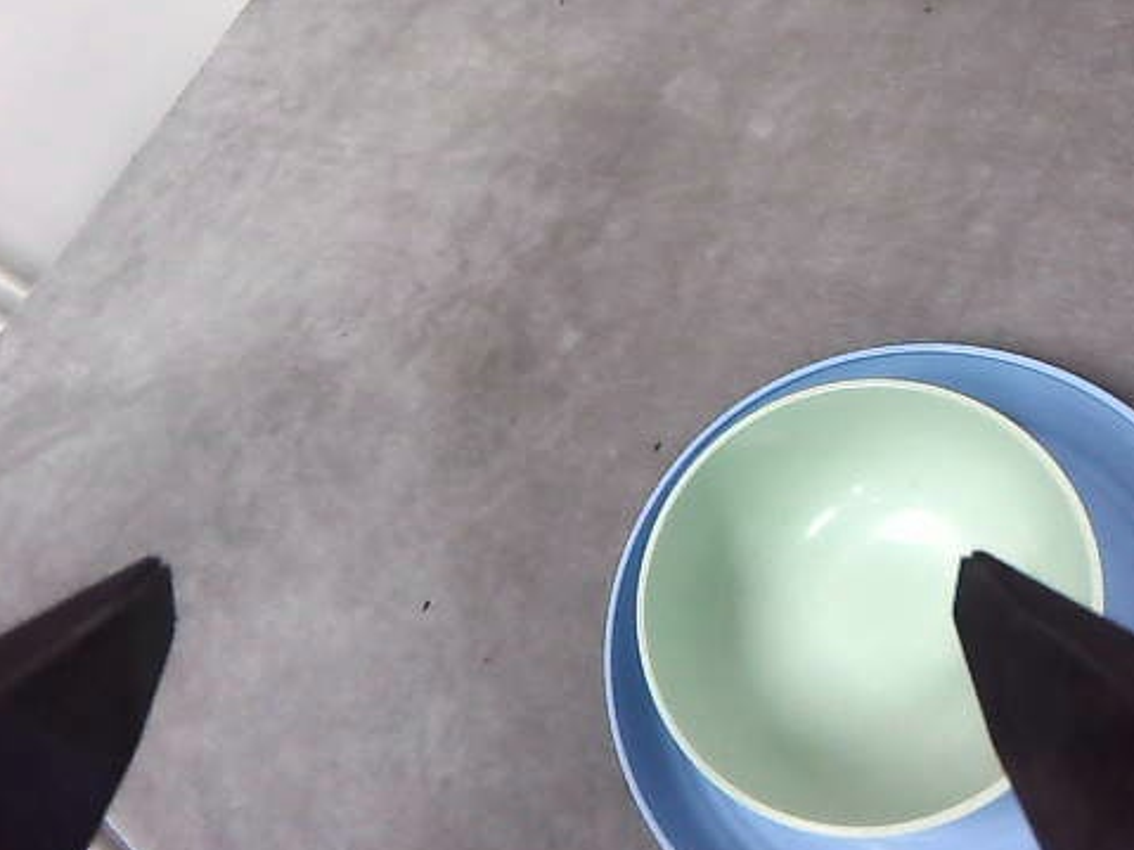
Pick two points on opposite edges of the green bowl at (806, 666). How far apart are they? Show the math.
Actual size: about 13.6 cm
Edges: (750, 806), (965, 398)
Size in the image = sqrt((965 - 750)^2 + (806 - 398)^2) = 461 px
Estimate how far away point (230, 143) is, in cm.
75.7
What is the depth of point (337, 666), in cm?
46.6
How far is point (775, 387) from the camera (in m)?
0.402
